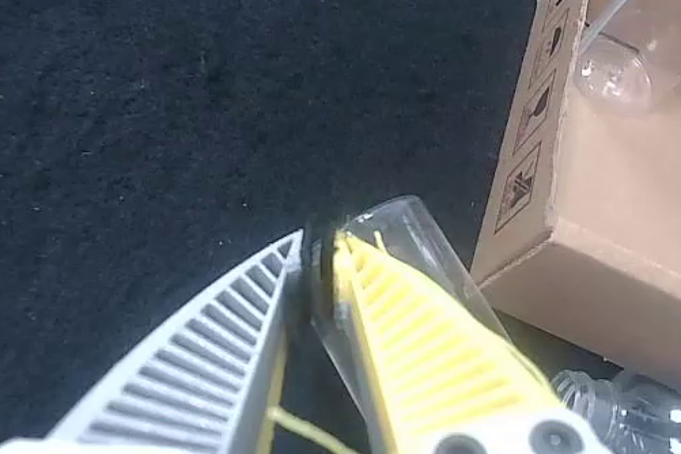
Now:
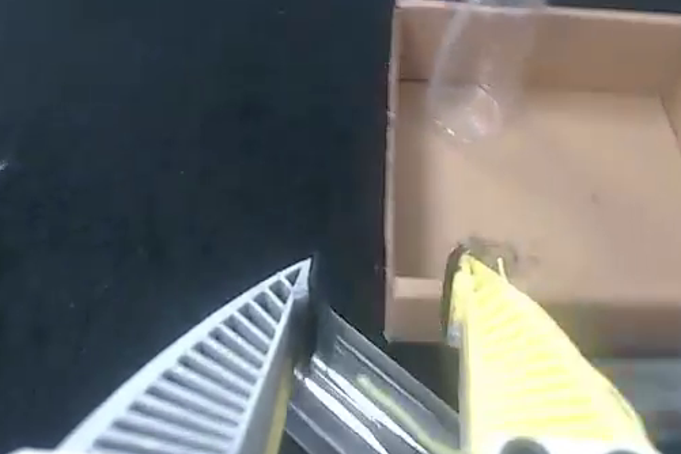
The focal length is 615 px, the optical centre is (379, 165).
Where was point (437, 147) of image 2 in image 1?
[573, 96]
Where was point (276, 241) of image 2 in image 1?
[363, 120]
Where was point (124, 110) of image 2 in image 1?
out of view
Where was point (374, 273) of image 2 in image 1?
[468, 206]
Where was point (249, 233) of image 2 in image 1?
[333, 97]
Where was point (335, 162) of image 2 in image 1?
[453, 63]
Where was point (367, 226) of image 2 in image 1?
[473, 149]
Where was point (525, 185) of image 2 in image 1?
[660, 182]
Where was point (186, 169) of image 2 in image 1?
out of view
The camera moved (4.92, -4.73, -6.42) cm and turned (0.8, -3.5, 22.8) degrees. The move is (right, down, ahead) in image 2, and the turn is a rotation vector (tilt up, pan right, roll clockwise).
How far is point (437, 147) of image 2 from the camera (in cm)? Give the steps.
Same point in image 1: (573, 96)
Lens distortion: small
Corrected for the turn = (573, 96) rotated by (-0.8, 3.5, -22.8) degrees = (572, 25)
Disparity in x = 572 − 437 = 135 px
Pixels from centre = 572 − 379 = 193 px
Depth = (focal length × move right − pixels from centre × move ahead) / disparity = (615 × 4.92 − 193 × (-6.42)) / 135 = (3025.8 − (-1239.06)) / 135 = 4264.86 / 135 = 31.6 cm
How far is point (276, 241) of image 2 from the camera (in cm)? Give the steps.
Same point in image 1: (363, 120)
Lens distortion: small
Corrected for the turn = (363, 120) rotated by (-0.8, 3.5, -22.8) degrees = (385, 131)
Disparity in y = 131 − 241 = -110 px
Pixels from centre = 131 − 165 = -34 px
Depth = (focal length × move down − pixels from centre × move ahead) / disparity = (615 × (-4.73) − (-34) × (-6.42)) / (-110) = (-2908.95 − 218.28) / (-110) = -3127.23 / (-110) = 28.4 cm
